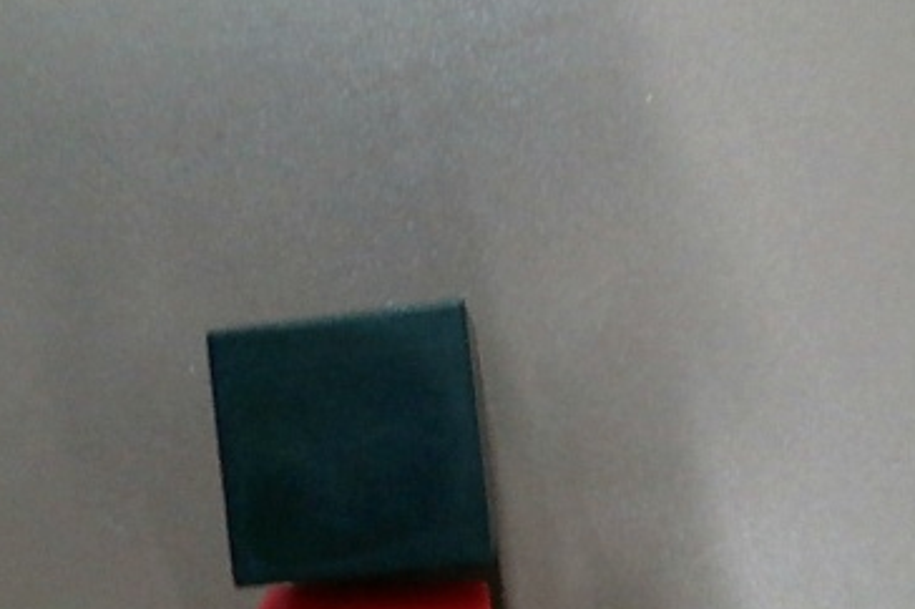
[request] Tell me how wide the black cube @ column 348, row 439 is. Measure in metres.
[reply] about 0.034 m
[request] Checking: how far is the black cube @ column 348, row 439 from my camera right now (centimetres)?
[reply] about 12.6 cm
